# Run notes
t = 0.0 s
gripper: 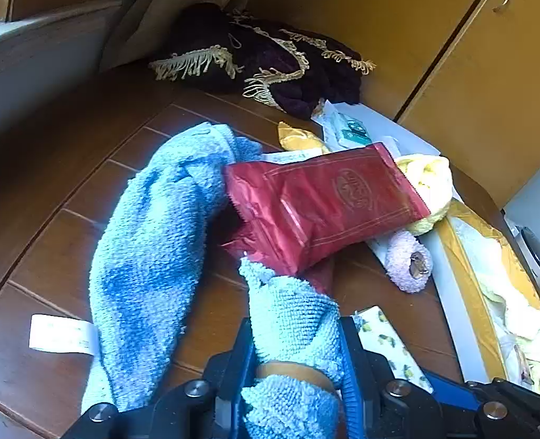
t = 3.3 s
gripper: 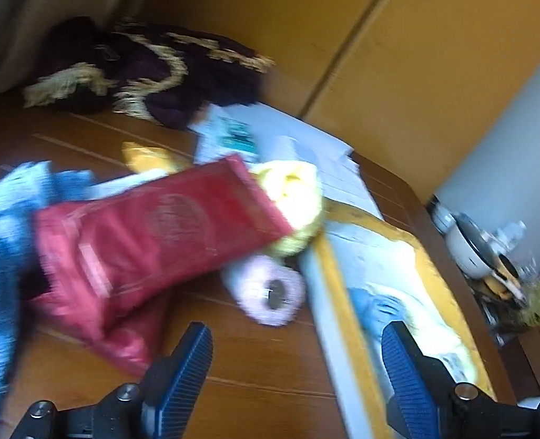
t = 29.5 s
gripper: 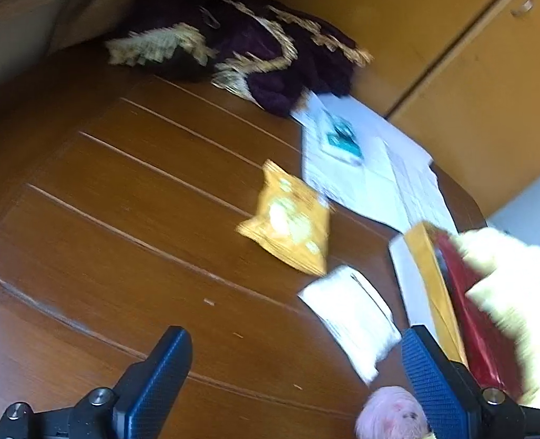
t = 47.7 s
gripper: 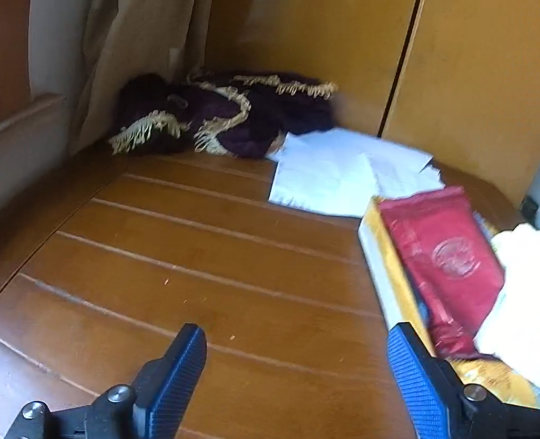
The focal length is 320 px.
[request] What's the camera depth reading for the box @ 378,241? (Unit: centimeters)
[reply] Around 27.5 cm.
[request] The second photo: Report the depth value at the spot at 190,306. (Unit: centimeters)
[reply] About 22.1 cm.
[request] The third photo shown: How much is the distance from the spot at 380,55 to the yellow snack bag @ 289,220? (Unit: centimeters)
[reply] About 47.2 cm.
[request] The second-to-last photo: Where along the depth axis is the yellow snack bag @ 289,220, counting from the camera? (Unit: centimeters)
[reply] 22.2 cm.
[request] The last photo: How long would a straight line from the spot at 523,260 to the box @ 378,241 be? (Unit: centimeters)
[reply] Around 13.7 cm, point to point.
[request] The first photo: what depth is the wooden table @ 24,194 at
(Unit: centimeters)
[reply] About 17.7 cm from the camera.
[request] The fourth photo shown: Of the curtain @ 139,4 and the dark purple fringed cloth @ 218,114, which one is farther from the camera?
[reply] The dark purple fringed cloth is further away.
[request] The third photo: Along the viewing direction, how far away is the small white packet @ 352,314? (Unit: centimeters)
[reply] The camera is 22.2 cm from the small white packet @ 352,314.
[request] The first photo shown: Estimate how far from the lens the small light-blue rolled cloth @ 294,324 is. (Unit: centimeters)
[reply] Approximately 10.0 cm.
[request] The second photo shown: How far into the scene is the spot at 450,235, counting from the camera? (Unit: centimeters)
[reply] Maybe 115.0 cm.
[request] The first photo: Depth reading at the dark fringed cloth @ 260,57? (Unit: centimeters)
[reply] About 42.0 cm.
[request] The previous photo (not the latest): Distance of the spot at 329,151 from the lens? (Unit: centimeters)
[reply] 37.0 cm, roughly.
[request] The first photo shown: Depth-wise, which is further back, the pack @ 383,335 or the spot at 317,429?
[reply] The pack @ 383,335.
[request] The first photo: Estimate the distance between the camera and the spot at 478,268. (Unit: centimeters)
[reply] Somewhere near 35.8 cm.
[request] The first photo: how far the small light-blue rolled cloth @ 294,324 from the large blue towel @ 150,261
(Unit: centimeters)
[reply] It comes to 9.0 cm.
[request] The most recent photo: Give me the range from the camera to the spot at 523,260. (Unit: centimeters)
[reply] Around 21.7 cm.
